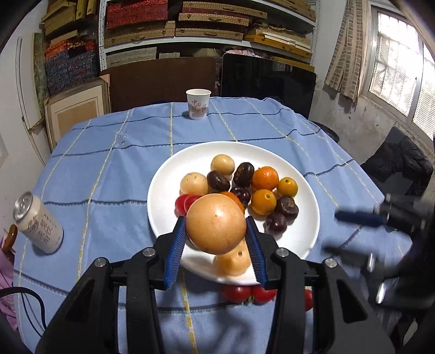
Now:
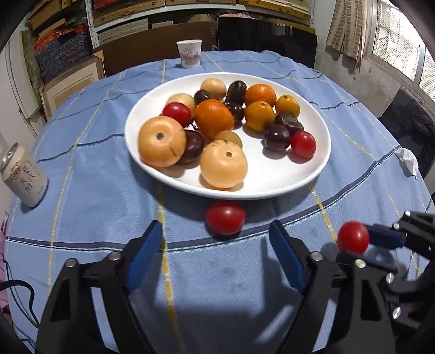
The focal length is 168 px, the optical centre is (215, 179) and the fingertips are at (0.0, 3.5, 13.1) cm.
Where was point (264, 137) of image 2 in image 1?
[266, 223]
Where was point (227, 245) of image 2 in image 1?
[234, 308]
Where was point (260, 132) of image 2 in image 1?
[262, 215]
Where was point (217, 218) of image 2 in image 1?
[230, 293]
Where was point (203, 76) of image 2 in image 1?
[212, 145]
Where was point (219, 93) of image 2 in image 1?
[228, 170]
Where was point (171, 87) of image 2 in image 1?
[184, 156]
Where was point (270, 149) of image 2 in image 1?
[270, 234]
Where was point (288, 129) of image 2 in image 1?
[286, 216]
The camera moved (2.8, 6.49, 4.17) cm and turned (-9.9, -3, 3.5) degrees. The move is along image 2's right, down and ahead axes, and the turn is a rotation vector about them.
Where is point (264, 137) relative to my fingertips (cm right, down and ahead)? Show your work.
In image 1: (266, 223)
Lens distortion: too large to triangulate
Depth by eye ≈ 17.1 cm
Right of the camera ≈ 5.3 cm
Down from the camera ≈ -4.5 cm
Offset = (right, down, depth) − fingertips = (5.3, -4.5, 17.1) − (0.0, 3.5, 13.1) = (5.3, -8.0, 4.0) cm
Between the fingers? no
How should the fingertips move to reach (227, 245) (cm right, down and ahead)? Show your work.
In image 1: (234, 308)
Lens distortion: too large to triangulate
Depth by eye ≈ 13.0 cm
Right of the camera ≈ 1.0 cm
Down from the camera ≈ 5.4 cm
Offset = (right, down, depth) − fingertips = (1.0, 5.4, 13.0) − (0.0, 3.5, 13.1) = (1.0, 1.9, -0.1) cm
Between the fingers? no
